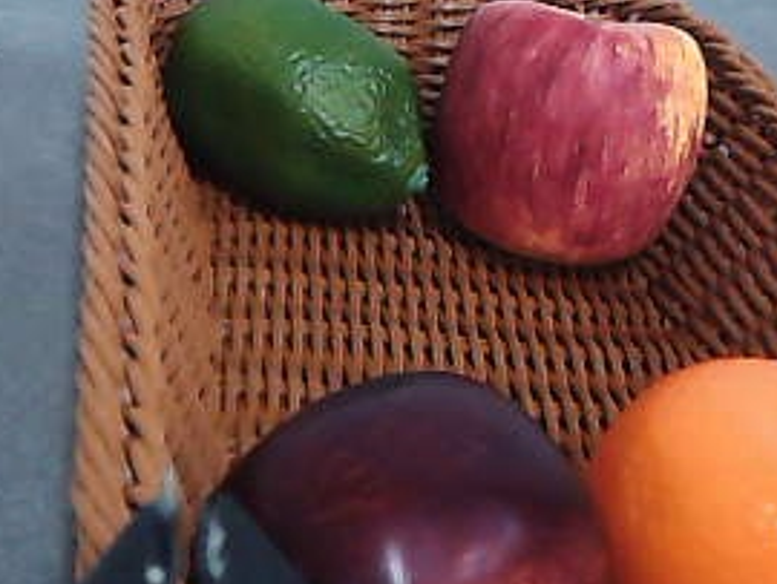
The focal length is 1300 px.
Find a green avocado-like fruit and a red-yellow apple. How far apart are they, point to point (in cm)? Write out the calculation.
Green avocado-like fruit: pixel (294, 105), depth ~ 35.1 cm
Red-yellow apple: pixel (571, 119), depth ~ 33.6 cm
Gap across the image ~ 7.0 cm
Depth gap = 35.1 - 33.6 = 1.5 cm
Total distance = sqrt(gap across the image**2 + depth gap**2) = sqrt(7.0**2 + 1.5**2) = 7.2 cm
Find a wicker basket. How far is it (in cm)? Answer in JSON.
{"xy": [231, 312], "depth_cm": 33.6}
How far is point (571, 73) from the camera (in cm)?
33.6
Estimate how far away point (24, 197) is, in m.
0.39
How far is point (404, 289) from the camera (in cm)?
35.8
